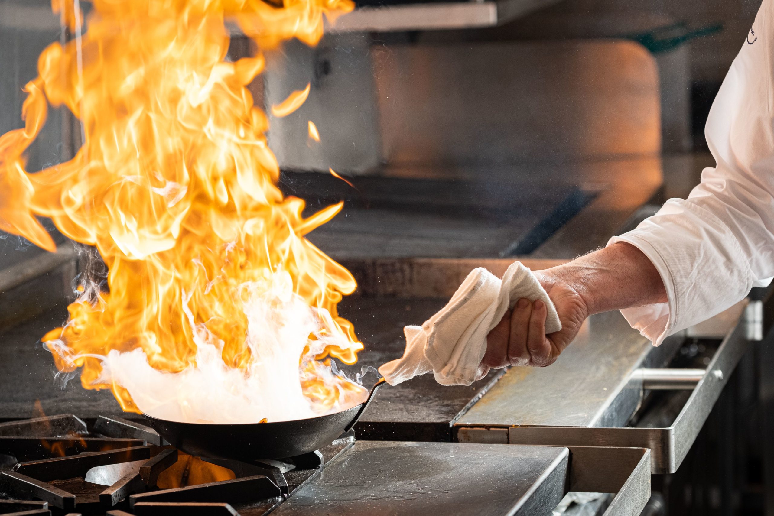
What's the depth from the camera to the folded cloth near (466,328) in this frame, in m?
The camera is 1.48 m from the folded cloth near (466,328).
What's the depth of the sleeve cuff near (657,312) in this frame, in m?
The camera is 1.73 m from the sleeve cuff near (657,312).
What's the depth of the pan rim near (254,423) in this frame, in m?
The camera is 1.42 m from the pan rim near (254,423).
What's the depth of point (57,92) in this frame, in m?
The camera is 2.23 m from point (57,92).
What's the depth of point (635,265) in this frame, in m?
The camera is 1.67 m from point (635,265).
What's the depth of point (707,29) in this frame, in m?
The camera is 2.31 m from point (707,29).
